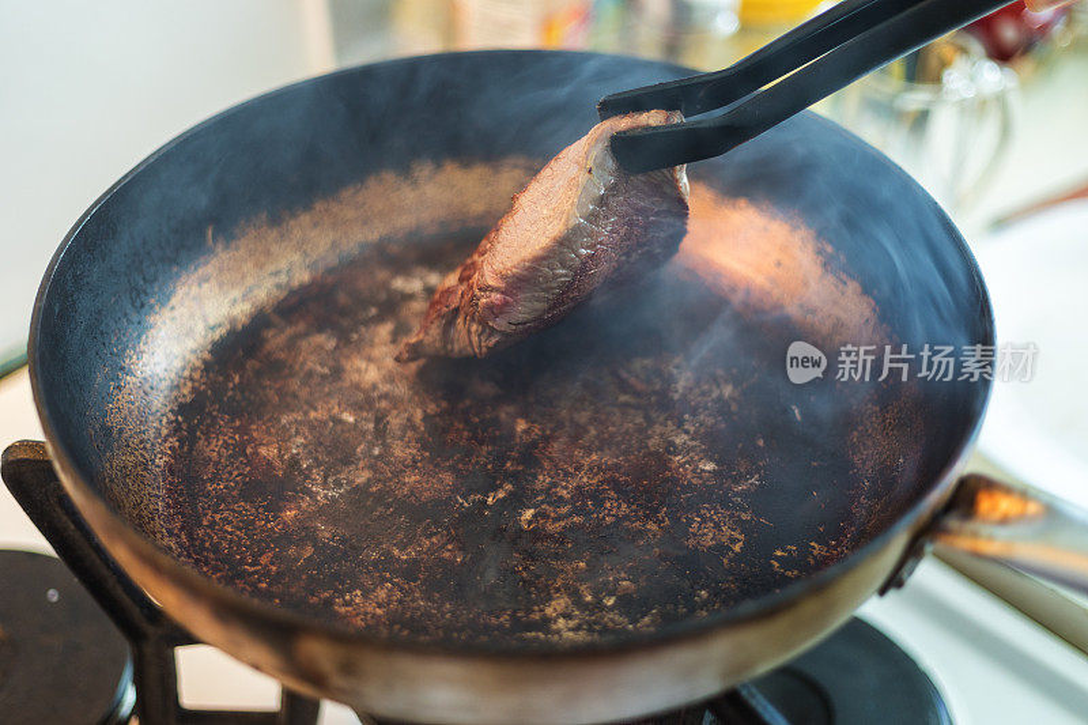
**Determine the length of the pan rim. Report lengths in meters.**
0.237 m

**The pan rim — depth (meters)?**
0.350 m

